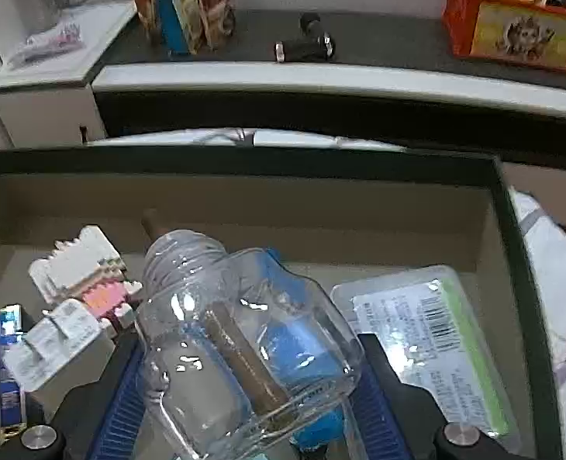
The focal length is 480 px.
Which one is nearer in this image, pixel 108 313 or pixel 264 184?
pixel 108 313

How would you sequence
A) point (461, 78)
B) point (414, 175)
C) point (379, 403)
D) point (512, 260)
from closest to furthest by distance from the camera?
point (379, 403), point (512, 260), point (414, 175), point (461, 78)

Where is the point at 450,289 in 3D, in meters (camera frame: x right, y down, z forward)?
(0.070, 0.025, 0.191)

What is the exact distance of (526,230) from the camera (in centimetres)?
25.2

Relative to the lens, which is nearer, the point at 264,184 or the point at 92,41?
the point at 264,184

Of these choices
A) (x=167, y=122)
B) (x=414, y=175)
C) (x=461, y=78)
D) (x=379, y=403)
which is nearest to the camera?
(x=379, y=403)

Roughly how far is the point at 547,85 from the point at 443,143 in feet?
0.932

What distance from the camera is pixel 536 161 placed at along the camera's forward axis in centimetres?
93.2

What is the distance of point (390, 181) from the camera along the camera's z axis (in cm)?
22.5

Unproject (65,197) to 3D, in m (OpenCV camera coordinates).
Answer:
(-0.121, -0.018, 0.248)

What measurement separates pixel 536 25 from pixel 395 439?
42.04 inches

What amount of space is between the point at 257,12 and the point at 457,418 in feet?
3.775

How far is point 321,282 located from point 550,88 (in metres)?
0.931

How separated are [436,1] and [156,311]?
3.951 ft

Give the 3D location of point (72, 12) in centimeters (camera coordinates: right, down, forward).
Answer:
(-57.7, -61.1, 114.1)

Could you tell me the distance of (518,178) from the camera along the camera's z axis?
3.191 feet

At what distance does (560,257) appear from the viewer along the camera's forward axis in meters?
0.238

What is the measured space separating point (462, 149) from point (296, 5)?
557 mm

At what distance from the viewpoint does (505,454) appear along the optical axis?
7.0cm

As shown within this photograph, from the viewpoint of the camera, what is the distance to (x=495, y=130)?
921 mm

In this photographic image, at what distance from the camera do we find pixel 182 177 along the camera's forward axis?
234 mm

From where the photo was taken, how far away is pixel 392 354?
0.173 metres

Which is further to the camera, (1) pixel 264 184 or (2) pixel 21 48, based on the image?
(2) pixel 21 48
